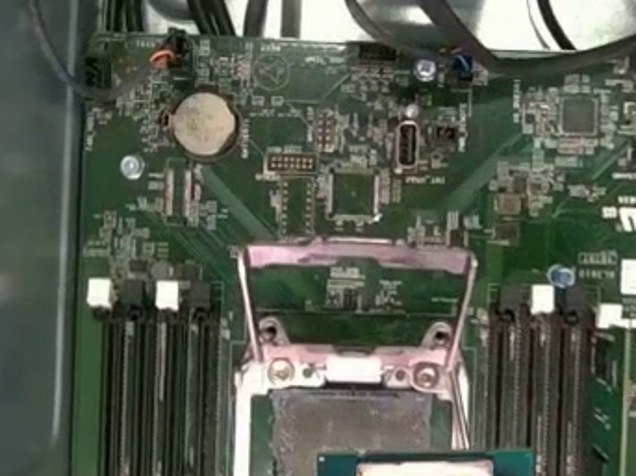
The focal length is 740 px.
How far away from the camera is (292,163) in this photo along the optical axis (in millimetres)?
244

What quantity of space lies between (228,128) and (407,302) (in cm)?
8.1

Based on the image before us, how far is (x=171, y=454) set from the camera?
0.242 meters

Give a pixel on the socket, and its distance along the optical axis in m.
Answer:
(332,415), 0.239 m

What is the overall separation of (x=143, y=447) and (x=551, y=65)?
18.0cm

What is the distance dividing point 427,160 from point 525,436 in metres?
0.097

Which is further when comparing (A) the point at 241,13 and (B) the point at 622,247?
(A) the point at 241,13

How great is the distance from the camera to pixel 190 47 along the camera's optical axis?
9.35 inches

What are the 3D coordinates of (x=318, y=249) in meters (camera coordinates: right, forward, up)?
(0.000, 0.188, -0.003)

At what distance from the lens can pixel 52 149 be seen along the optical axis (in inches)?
9.04

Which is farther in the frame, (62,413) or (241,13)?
(241,13)

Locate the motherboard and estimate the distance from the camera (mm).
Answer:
(627,154), 239 mm

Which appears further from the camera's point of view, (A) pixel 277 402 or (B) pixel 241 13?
(B) pixel 241 13

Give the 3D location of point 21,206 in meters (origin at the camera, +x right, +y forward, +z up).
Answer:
(-0.081, 0.209, 0.009)

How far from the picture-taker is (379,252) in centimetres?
18.6

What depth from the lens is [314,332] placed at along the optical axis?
0.796ft

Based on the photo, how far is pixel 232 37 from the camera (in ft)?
0.806

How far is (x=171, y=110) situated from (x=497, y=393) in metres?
0.140

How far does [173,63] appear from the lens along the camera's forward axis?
23.0 cm
